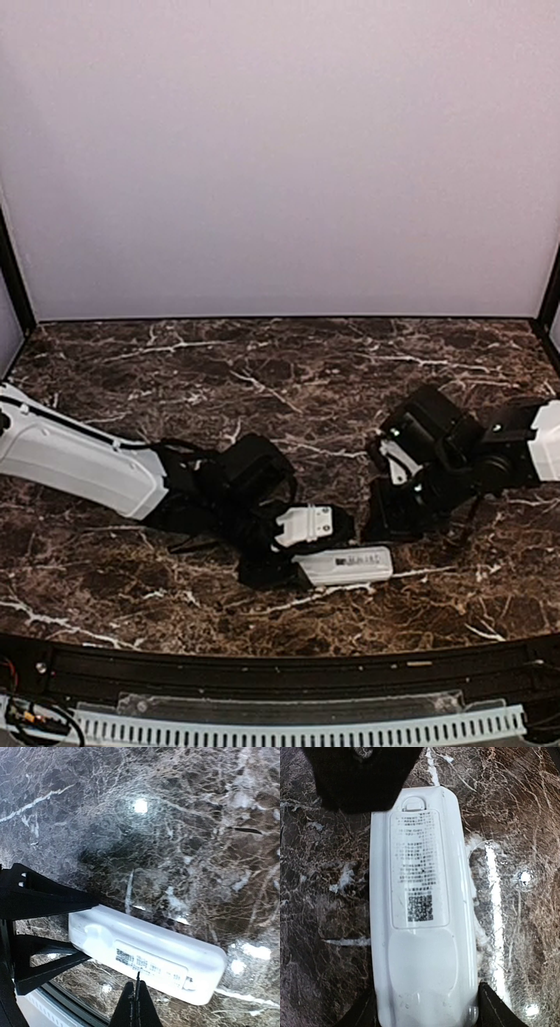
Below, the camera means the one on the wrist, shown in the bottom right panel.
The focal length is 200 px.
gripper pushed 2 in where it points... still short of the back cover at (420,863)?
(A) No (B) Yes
(A) No
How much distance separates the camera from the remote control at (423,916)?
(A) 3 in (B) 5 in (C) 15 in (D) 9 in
(A) 3 in
